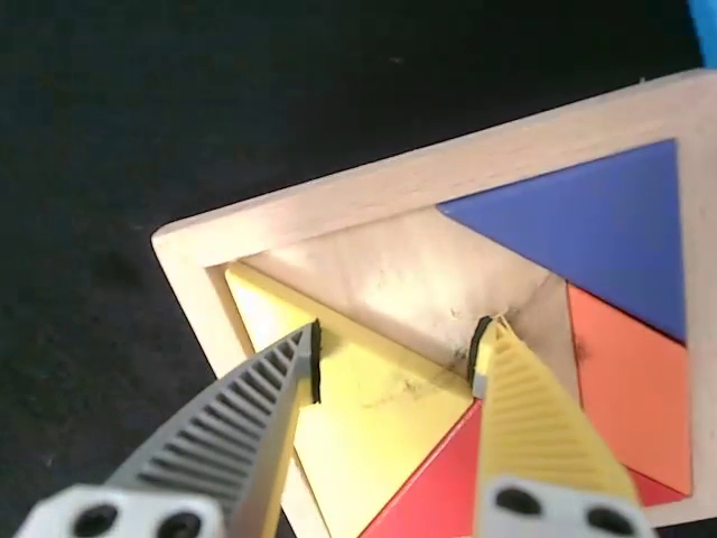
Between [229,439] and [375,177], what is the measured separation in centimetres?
7.0

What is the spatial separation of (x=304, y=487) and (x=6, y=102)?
0.136 m

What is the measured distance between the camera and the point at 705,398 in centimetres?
14.4

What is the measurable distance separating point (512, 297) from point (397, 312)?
3.2 centimetres

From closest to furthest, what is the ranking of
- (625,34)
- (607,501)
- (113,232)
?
(607,501) < (625,34) < (113,232)

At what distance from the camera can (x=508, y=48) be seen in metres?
0.119

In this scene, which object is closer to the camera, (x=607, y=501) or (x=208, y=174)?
(x=607, y=501)

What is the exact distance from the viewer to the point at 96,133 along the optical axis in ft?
0.427

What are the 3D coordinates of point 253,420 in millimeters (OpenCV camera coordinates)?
(-20, 28, 96)

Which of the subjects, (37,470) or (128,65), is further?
(37,470)

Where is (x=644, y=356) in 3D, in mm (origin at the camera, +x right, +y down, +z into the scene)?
(79, 24, 141)

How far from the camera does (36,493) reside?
0.173m

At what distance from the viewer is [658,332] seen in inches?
5.46

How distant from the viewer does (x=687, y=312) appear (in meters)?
0.135

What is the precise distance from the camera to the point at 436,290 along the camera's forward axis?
14.0cm

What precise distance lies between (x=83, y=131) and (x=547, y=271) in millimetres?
126

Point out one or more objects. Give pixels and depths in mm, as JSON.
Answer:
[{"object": "tray", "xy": [335, 202], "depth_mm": 129}, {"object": "yellow triangle", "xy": [370, 436], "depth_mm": 152}, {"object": "red triangle", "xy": [443, 484], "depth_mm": 157}, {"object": "dark blue triangle", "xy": [595, 235], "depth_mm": 129}, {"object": "empty pocket", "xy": [392, 275], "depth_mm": 139}]

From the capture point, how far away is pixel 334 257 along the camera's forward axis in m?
0.137
